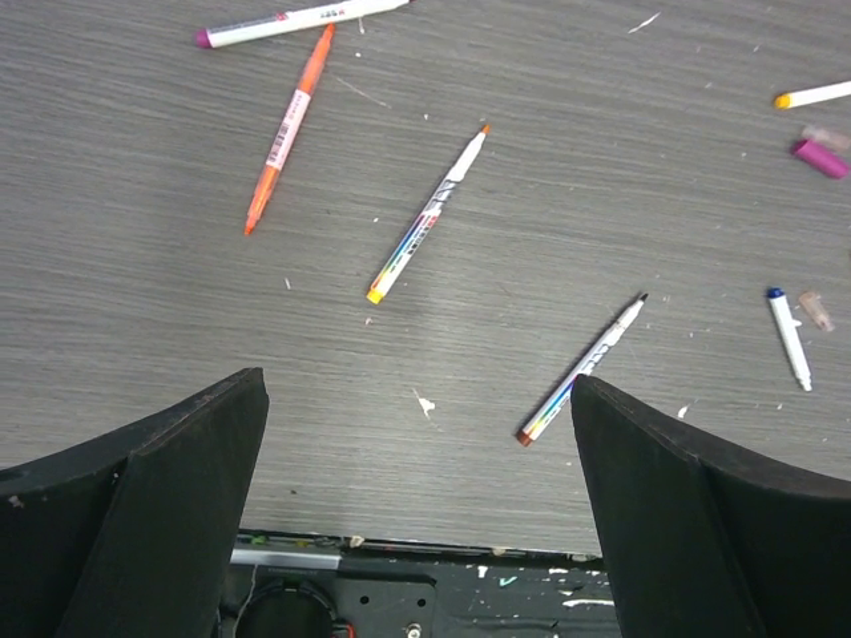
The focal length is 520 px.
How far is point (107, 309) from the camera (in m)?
0.32
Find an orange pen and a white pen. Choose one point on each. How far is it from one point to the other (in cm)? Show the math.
Orange pen: pixel (297, 109), depth ≈ 31.3 cm
White pen: pixel (787, 326), depth ≈ 37.5 cm
Gap across the image ≈ 36.5 cm
Depth gap = 37.5 − 31.3 = 6.2 cm
Distance = √(gap across the image² + depth gap²) = √(36.5² + 6.2²) = 37.0 cm
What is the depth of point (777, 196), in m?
0.37
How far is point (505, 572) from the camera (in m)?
0.38
